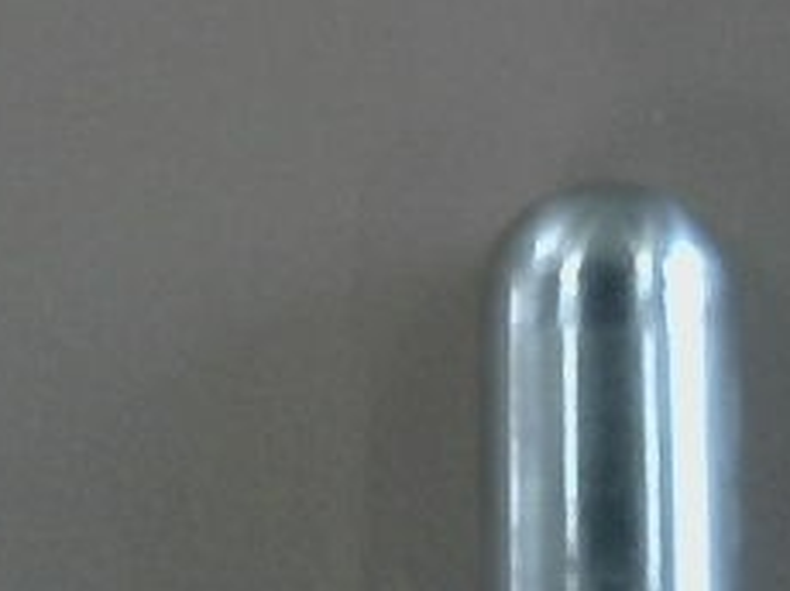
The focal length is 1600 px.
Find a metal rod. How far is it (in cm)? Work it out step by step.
Position in the image: (613, 386)
Edge pixels: (489, 556), (733, 556)
Size in the image = 733 - 489 = 244 px
Actual size: about 2.3 cm
Distance from the camera = focal length * actual size / size in the image = 1600 * 2.3 / 244 = 15.1 cm
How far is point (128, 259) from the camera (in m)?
0.17
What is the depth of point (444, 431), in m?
0.16
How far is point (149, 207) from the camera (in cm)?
16.5
